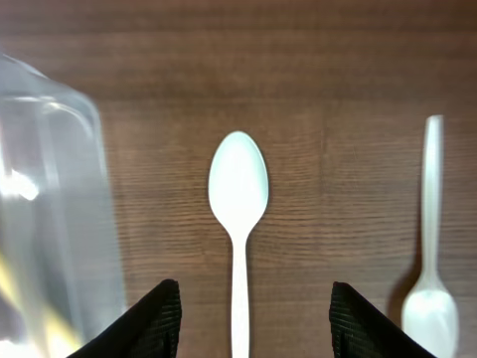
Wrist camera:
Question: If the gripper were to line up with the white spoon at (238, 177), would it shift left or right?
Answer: Left, judging by the image.

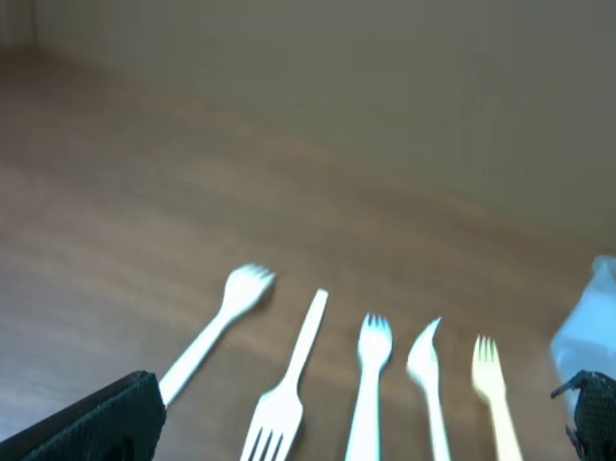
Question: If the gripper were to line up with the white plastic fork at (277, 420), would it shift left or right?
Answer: Left, judging by the image.

